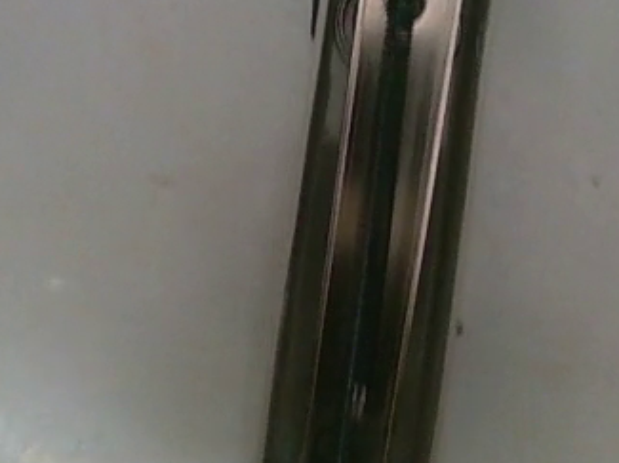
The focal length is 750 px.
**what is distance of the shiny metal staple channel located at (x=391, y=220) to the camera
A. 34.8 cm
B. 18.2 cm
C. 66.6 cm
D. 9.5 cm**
D

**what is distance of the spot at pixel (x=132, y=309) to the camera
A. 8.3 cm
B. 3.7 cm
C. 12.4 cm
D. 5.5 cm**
C

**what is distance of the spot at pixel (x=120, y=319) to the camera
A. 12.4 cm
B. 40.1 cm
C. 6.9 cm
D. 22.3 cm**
A

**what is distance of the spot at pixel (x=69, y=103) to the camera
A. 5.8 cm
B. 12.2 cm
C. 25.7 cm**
B

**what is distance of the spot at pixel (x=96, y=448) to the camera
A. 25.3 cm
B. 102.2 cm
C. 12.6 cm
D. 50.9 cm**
C

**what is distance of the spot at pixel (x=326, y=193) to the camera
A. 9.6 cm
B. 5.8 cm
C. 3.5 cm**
A

